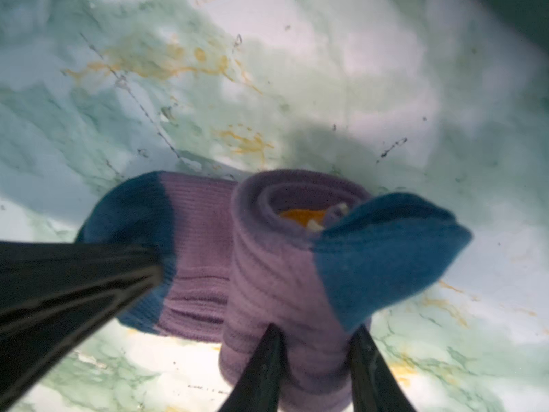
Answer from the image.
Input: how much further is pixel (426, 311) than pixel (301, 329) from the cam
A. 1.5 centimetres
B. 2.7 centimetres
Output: B
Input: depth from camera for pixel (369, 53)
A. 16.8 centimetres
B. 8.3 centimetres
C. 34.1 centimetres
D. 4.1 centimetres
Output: B
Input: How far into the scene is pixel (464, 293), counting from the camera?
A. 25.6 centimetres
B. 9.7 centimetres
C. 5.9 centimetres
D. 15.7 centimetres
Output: B
